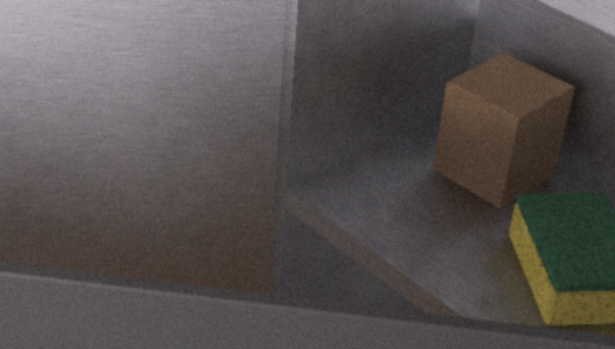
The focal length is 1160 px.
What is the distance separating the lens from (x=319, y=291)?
92.3cm

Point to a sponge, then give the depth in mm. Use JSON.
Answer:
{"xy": [579, 258], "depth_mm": 730}

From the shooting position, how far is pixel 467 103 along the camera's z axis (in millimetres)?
805

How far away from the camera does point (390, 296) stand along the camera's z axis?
1003mm

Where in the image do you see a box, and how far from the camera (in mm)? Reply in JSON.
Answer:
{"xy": [501, 128], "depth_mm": 792}

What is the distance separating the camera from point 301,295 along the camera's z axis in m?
0.907

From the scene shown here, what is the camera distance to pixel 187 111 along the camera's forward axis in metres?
0.791

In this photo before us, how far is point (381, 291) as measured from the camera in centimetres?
98.8

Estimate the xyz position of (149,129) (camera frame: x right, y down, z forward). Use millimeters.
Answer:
(-109, -31, 798)

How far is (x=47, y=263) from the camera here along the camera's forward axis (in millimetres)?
866

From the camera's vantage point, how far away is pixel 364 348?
0.458m
